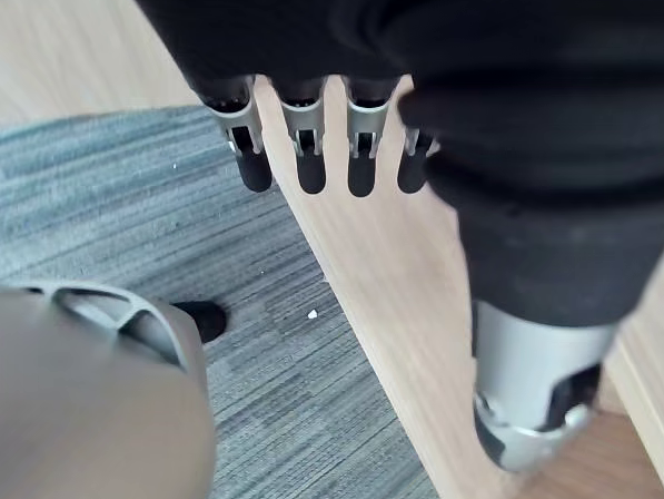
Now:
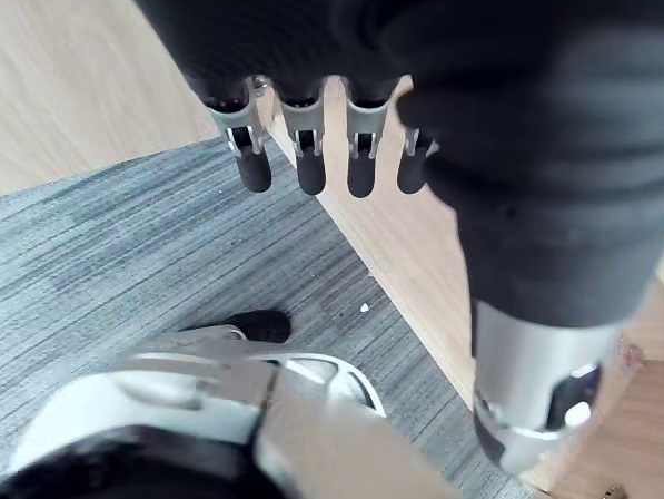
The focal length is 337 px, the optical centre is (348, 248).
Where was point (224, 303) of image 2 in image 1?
[156, 288]
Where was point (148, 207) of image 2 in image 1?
[90, 171]
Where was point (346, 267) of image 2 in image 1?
[300, 269]
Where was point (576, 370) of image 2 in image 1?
on the gripper
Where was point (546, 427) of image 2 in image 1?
on the gripper
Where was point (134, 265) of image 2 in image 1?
[62, 233]
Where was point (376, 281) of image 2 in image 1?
[330, 287]
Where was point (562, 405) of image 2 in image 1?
on the gripper
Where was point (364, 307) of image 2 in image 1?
[312, 314]
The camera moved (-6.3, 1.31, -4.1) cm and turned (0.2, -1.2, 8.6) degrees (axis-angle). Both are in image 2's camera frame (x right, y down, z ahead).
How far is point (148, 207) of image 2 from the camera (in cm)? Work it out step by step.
In image 1: (90, 171)
Lens distortion: small
With the camera's turn undone = (90, 171) rotated by (-0.2, 1.2, -8.6) degrees = (93, 212)
Shift in x = 93 - 148 = -55 px
Pixels from centre = 93 - 348 = -255 px
Depth = (focal length × move right - pixels from centre × move ahead) / shift = (337 × (-6.3) - (-255) × (-4.1)) / (-55) = (-2123.1 - 1045.5) / (-55) = -3168.6 / (-55) = 57.6 cm
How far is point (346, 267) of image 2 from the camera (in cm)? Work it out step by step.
In image 1: (300, 269)
Lens distortion: small
With the camera's turn undone = (300, 269) rotated by (-0.2, 1.2, -8.6) degrees = (311, 277)
Shift in x = 311 - 346 = -35 px
Pixels from centre = 311 - 348 = -37 px
Depth = (focal length × move right - pixels from centre × move ahead) / shift = (337 × (-6.3) - (-37) × (-4.1)) / (-35) = (-2123.1 - 151.7) / (-35) = -2274.8 / (-35) = 65.0 cm
